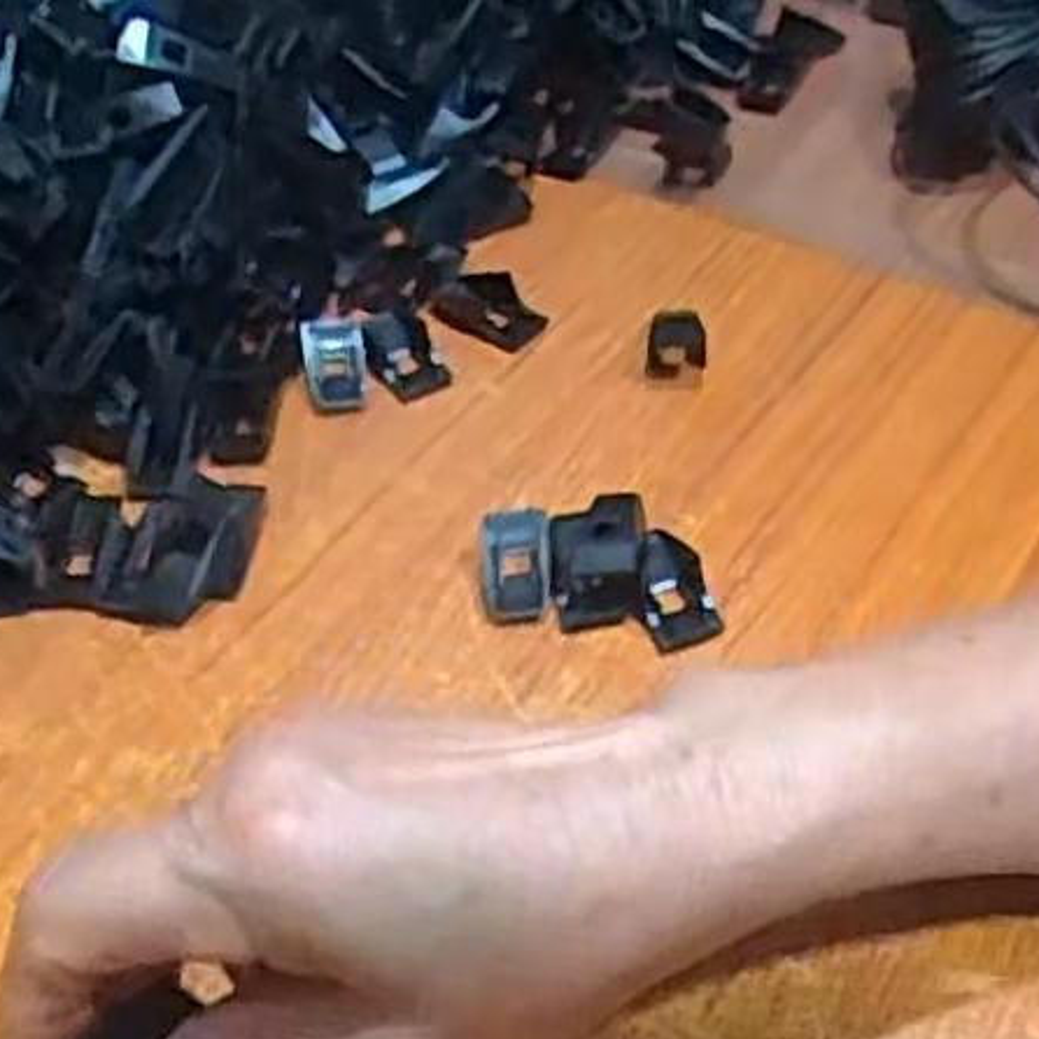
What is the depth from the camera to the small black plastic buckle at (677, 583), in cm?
40.1
